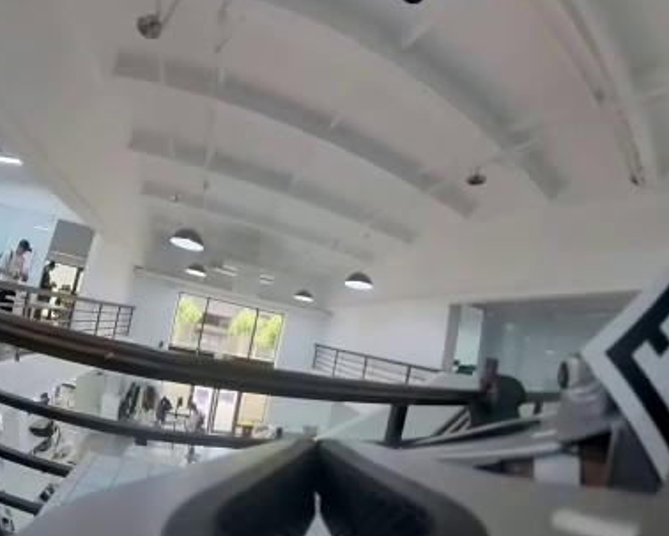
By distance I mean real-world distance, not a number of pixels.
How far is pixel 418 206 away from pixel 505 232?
1528mm

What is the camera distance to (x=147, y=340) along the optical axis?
532.4 centimetres

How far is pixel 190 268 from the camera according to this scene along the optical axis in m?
6.000

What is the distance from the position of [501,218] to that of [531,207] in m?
0.529

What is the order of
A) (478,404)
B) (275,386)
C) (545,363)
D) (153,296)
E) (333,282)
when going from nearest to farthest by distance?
(275,386), (478,404), (545,363), (153,296), (333,282)

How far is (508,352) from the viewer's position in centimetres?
512.6

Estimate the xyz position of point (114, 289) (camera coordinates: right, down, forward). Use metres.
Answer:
(-4.731, 0.318, 4.659)

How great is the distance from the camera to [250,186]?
15.239ft

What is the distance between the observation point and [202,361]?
627mm

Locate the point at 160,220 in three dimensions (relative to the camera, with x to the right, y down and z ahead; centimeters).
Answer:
(-411.3, -125.6, 563.4)

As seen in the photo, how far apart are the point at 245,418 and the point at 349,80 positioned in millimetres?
7526

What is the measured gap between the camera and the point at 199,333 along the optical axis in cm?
583.1

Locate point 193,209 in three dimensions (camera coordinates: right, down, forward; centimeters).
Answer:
(-299.6, -133.4, 530.7)

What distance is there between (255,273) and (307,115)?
4308 mm

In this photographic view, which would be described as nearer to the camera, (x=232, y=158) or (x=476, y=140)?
(x=476, y=140)

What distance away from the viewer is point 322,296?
285.92 inches

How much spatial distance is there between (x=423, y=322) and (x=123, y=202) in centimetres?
612.4

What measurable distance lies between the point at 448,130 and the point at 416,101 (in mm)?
553

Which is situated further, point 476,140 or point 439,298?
point 439,298

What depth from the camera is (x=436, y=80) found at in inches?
89.28

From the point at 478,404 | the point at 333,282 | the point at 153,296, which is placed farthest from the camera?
the point at 333,282

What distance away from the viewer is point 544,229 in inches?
138.81
